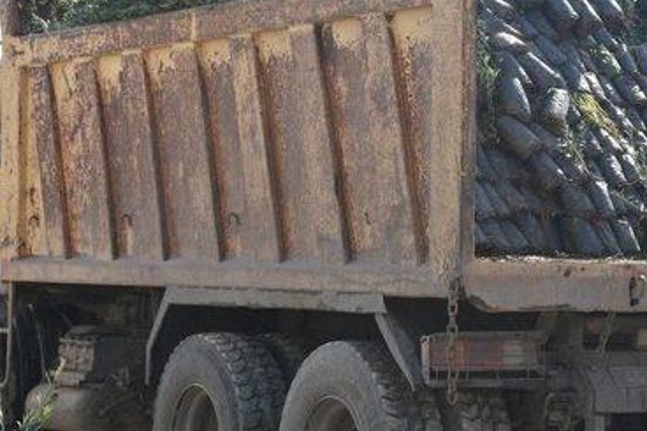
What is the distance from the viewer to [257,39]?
16264 mm

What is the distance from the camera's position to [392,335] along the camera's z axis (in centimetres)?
1432

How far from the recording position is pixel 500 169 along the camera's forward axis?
47.4ft

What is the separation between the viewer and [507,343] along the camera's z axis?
46.3ft

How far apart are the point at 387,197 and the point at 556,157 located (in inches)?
30.0

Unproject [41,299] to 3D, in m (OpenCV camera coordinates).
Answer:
(-1.66, 0.50, 20.57)

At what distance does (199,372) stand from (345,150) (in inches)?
81.7

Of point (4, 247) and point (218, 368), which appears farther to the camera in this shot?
point (4, 247)

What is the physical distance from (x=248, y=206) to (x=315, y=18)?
1341mm

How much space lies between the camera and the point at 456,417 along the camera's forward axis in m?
14.3

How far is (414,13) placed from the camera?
14.2 m

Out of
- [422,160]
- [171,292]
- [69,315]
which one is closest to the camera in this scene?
[422,160]

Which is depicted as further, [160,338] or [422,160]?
[160,338]

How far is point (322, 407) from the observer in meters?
15.3

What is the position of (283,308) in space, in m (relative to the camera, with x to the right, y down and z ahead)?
(-0.18, 0.43, 16.23)

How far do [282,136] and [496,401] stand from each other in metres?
2.11

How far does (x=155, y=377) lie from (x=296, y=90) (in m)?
2.89

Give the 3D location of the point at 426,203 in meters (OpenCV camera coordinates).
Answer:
(0.42, -0.05, 14.15)

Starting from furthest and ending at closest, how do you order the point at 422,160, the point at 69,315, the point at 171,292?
the point at 69,315 > the point at 171,292 > the point at 422,160

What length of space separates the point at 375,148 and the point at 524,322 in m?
0.97

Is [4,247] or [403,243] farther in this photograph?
[4,247]

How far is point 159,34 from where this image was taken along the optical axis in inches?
689

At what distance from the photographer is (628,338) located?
596 inches
